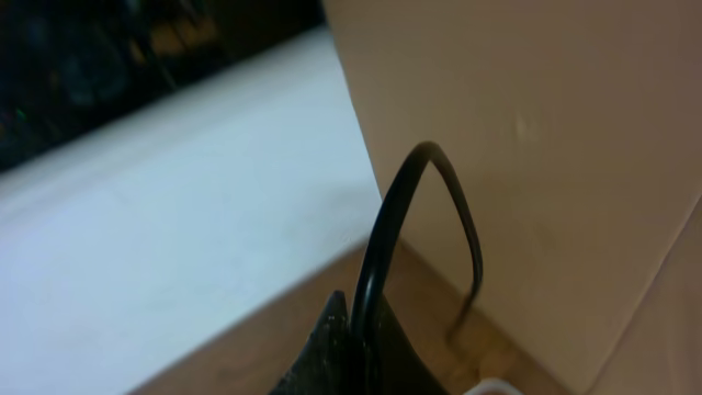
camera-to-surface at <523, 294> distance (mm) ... 430
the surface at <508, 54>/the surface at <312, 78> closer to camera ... surface at <508, 54>
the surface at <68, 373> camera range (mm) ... 496
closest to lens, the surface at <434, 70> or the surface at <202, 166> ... surface at <434, 70>
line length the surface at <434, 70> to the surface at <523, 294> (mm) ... 286
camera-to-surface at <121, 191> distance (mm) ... 426
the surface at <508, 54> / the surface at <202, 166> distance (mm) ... 374
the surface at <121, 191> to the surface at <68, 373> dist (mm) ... 291
